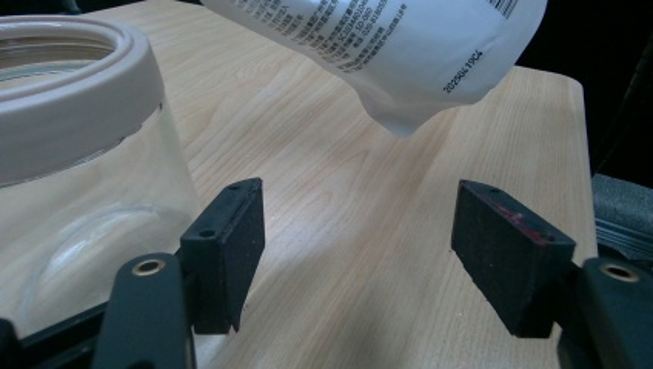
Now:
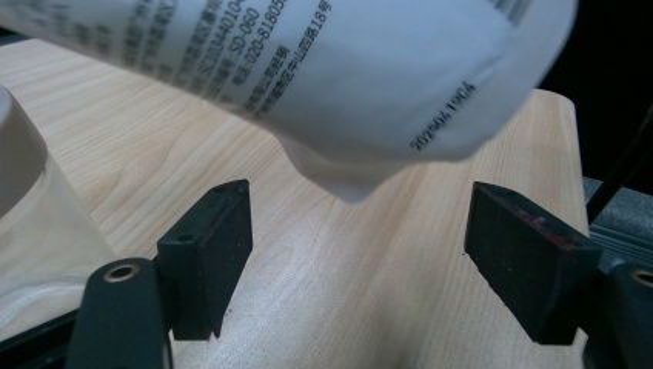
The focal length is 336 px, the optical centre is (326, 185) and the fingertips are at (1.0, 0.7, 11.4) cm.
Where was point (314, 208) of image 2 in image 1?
[348, 162]
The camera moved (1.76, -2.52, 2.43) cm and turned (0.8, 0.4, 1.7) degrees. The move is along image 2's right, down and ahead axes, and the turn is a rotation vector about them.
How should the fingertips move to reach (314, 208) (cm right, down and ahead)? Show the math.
Same point in image 1: (348, 162)
Lens distortion: small
Without the rotation = (348, 162) rotated by (-0.8, -0.4, -1.7) degrees = (345, 166)
Parallax in y = 166 - 208 = -42 px
Pixels from centre = 166 - 185 = -19 px
Depth = (focal length * move down - pixels from centre * move ahead) / parallax = (336 * (-2.52) - (-19) * 2.43) / (-42) = (-846.72 - (-46.17)) / (-42) = -800.55 / (-42) = 19.1 cm
Right of the camera = (x - centre x) * depth / focal length = (314 - 326) * 19.1 / 336 = -0.7 cm
Down from the camera = (y - centre y) * depth / focal length = (208 - 185) * 19.1 / 336 = 1.3 cm
From the fingertips = (right, down, depth) - fingertips = (-0.7, 1.3, 19.1) - (1.0, 0.7, 11.4) = (-1.7, 0.6, 7.7) cm
Would the fingertips close on that exact spot? no
